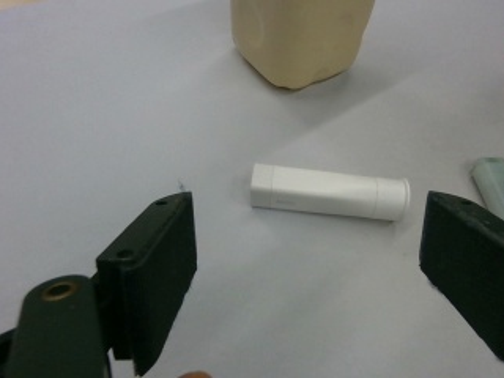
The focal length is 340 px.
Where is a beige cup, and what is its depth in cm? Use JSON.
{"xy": [296, 35], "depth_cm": 21.8}
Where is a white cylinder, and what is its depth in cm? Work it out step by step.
Pixel: (295, 189)
Edges: (250, 184), (409, 201)
Size in pixels = √((409 − 250)² + (201 − 184)²) = 160 px
Actual size ≈ 8.9 cm
Distance from the camera = focal length × actual size / size in pixels = 340 × 8.9 / 160 = 18.9 cm
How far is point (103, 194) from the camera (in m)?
0.20
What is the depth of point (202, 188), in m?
0.21
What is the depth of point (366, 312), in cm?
17.6
